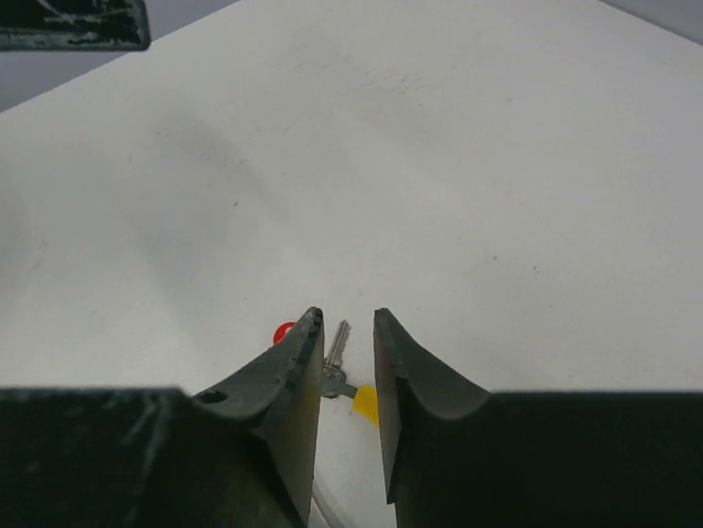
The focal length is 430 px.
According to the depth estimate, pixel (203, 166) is 0.383 m from the camera.
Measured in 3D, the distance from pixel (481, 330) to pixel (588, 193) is 0.142 m.
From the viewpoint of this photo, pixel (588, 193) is 0.319 m away.
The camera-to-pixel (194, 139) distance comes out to 0.404 m.
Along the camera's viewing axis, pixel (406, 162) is 0.357 m out.
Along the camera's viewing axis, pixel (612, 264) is 0.287 m out.
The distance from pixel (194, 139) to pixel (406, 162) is 0.203 m.
